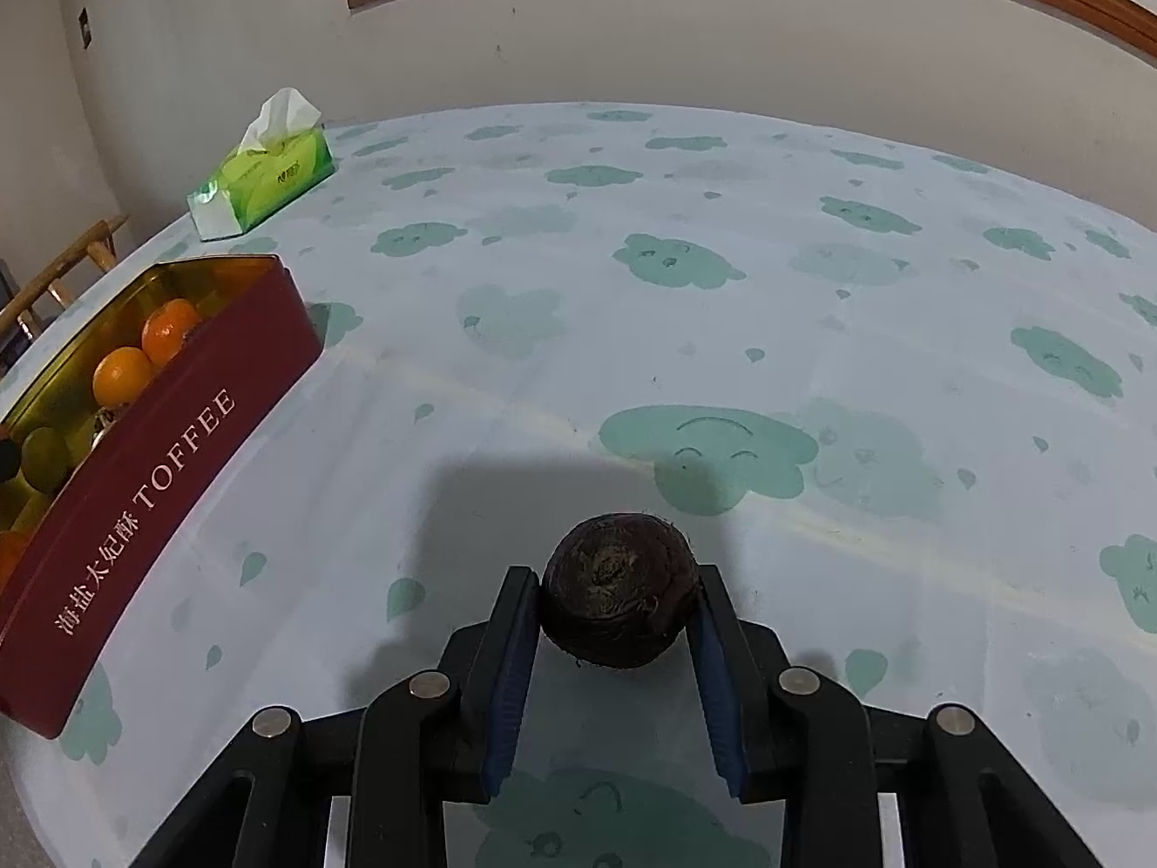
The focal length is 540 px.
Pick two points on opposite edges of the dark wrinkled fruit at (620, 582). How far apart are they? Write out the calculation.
Real span ≈ 3.4 cm
Edge pixels: (605, 666), (634, 513)
Span in the image = √((634 − 605)² + (666 − 513)²) = 156 px
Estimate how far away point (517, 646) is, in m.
0.090
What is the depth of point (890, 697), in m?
0.110
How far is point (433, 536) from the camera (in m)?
0.154
